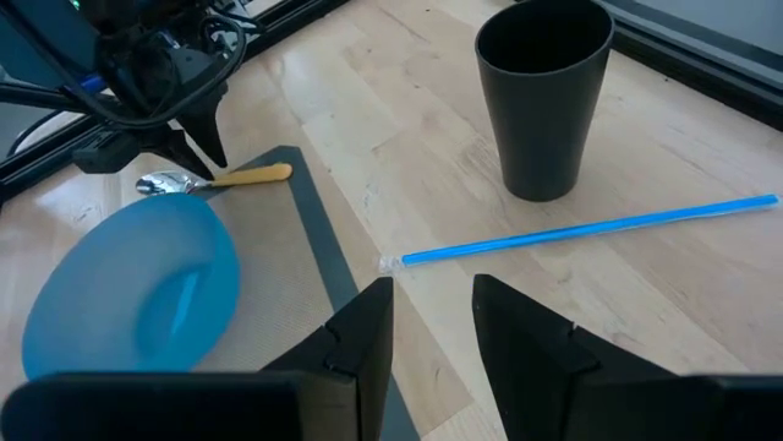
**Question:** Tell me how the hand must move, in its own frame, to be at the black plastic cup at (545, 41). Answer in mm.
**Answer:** Right: 91 millimetres, then up: 77 millimetres, then forward: 196 millimetres.

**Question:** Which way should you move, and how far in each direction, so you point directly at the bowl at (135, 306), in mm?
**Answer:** Left: 243 millimetres, then down: 139 millimetres.

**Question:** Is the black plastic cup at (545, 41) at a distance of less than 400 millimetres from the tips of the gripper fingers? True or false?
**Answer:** True.

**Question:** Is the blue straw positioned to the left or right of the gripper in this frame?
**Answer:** Right.

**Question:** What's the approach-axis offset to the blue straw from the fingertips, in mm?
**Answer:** 155 millimetres.

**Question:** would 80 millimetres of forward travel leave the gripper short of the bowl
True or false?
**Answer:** True.

